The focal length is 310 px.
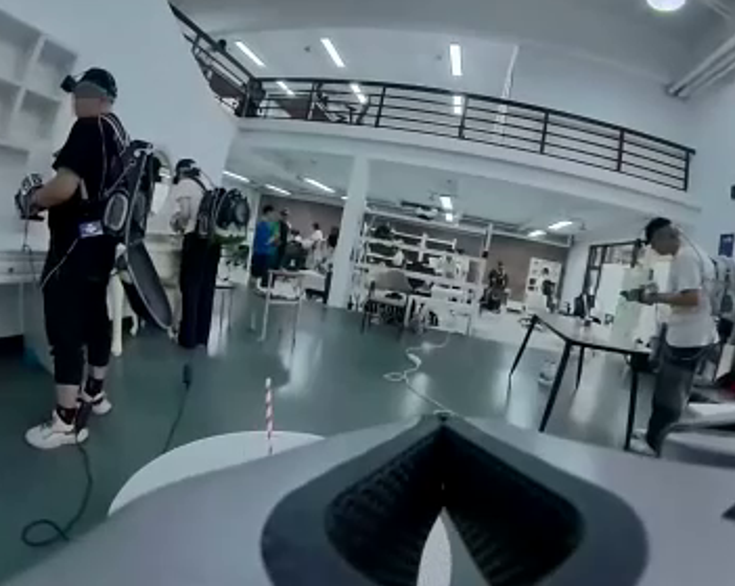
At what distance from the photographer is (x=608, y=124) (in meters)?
3.55

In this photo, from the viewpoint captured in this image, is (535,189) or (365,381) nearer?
(365,381)

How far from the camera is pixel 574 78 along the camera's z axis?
3.92 metres

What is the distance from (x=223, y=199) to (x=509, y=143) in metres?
4.23

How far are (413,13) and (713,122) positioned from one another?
543.7 centimetres

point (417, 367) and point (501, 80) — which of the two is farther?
point (501, 80)

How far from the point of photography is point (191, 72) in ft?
8.30

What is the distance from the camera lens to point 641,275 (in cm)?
405.9

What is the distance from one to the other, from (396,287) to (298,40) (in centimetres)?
664.7

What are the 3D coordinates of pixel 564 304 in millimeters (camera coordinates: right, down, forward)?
(4568, 360, 6487)

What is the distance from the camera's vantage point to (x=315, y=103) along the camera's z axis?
17.550 feet

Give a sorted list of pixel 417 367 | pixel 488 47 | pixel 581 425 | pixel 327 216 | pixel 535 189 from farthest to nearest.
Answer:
pixel 327 216 > pixel 488 47 > pixel 535 189 > pixel 417 367 > pixel 581 425

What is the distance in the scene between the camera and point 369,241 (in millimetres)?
5111

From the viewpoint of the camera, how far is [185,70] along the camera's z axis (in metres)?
2.45

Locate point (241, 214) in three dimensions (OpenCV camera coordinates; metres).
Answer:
(-0.997, -0.593, 2.435)

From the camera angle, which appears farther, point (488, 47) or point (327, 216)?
point (327, 216)

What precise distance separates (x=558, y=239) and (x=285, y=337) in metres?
6.05

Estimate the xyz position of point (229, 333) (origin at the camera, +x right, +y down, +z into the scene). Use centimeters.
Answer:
(-139.7, 42.0, 320.7)

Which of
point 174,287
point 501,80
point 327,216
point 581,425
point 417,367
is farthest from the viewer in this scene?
point 327,216

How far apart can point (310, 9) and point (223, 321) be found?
579.6 centimetres

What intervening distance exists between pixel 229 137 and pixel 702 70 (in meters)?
6.82

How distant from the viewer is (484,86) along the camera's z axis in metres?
6.16

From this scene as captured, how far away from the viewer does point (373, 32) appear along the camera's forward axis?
5528 mm
